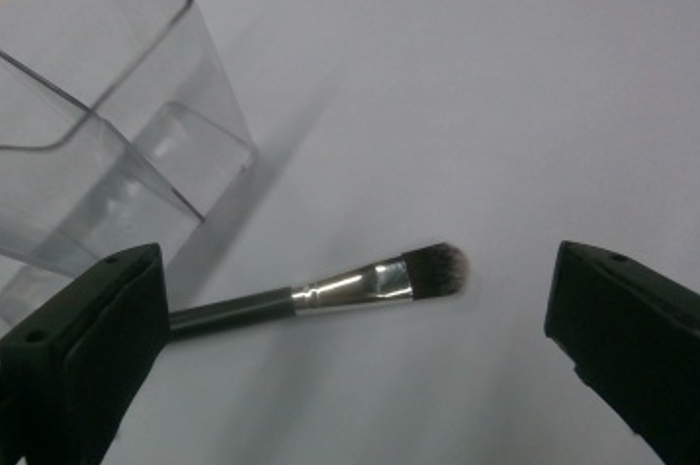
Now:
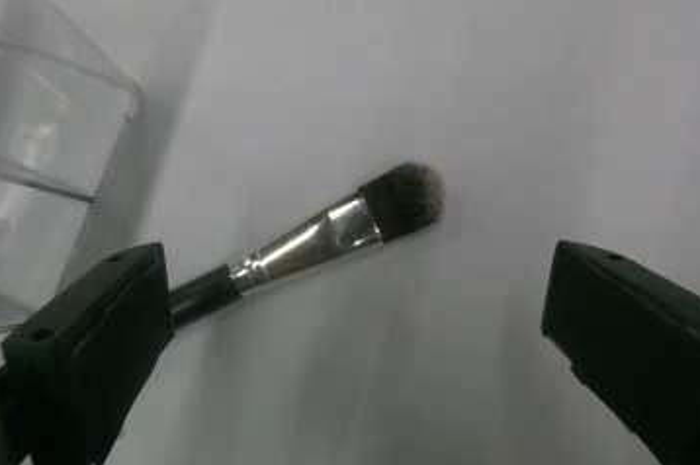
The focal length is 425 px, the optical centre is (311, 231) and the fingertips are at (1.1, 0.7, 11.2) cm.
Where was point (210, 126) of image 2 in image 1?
[301, 185]
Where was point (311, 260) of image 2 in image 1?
[355, 299]
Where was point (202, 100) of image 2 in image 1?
[299, 167]
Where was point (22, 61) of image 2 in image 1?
[184, 117]
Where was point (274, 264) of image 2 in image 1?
[326, 294]
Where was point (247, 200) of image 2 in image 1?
[317, 243]
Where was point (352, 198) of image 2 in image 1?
[396, 260]
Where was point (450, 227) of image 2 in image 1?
[469, 298]
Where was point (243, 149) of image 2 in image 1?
[322, 207]
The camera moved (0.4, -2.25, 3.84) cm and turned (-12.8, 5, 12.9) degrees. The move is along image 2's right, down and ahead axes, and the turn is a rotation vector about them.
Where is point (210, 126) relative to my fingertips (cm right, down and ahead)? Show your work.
Match in image 1: (301, 185)
Lens distortion: small
Corrected for the turn = (301, 185) rotated by (12.8, -5, -12.9) degrees = (241, 93)
Shift in y = 93 - 126 = -33 px
Pixels from centre = 93 - 231 = -138 px
Depth = (focal length · move down - pixels from centre · move ahead) / shift = (425 · (-2.25) - (-138) · 3.84) / (-33) = (-956.25 - (-529.92)) / (-33) = -426.33 / (-33) = 12.9 cm
Right of the camera = (x - centre x) · depth / focal length = (210 - 311) · 12.9 / 425 = -3.1 cm
Down from the camera = (y - centre y) · depth / focal length = (126 - 231) · 12.9 / 425 = -3.2 cm
From the fingertips = (right, down, depth) - fingertips = (-3.1, -3.2, 12.9) - (1.1, 0.7, 11.2) = (-4.2, -3.9, 1.7) cm
Between the fingers? no
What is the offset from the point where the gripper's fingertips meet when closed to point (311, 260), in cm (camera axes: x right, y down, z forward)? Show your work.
Match in image 1: (355, 299)
Lens distortion: small
Corrected for the turn = (355, 299) rotated by (12.8, -5, -12.9) degrees = (321, 197)
Shift in y = 197 - 260 = -63 px
Pixels from centre = 197 - 231 = -34 px
Depth = (focal length · move down - pixels from centre · move ahead) / shift = (425 · (-2.25) - (-34) · 3.84) / (-63) = (-956.25 - (-130.56)) / (-63) = -825.69 / (-63) = 13.1 cm
Right of the camera = (x - centre x) · depth / focal length = (311 - 311) · 13.1 / 425 = 0.0 cm
Down from the camera = (y - centre y) · depth / focal length = (260 - 231) · 13.1 / 425 = 0.9 cm
From the fingertips = (right, down, depth) - fingertips = (0.0, 0.9, 13.1) - (1.1, 0.7, 11.2) = (-1.1, 0.2, 1.9) cm
Between the fingers? no
